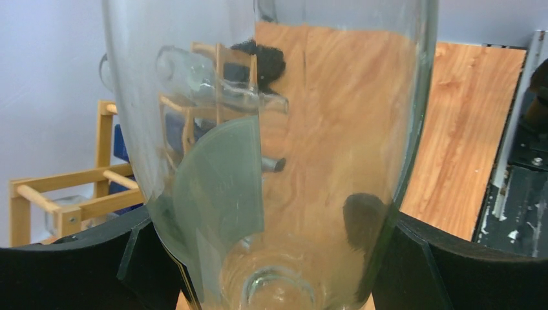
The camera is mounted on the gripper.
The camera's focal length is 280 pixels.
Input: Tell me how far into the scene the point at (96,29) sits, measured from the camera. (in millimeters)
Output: around 564 millimeters
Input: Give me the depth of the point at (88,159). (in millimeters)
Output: around 631 millimeters
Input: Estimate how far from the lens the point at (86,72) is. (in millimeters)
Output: around 574 millimeters
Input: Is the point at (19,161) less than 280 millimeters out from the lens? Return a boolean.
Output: false
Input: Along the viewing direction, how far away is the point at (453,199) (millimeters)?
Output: around 448 millimeters
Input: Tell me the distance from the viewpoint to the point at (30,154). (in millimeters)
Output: around 539 millimeters
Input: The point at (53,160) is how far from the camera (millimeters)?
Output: around 576 millimeters
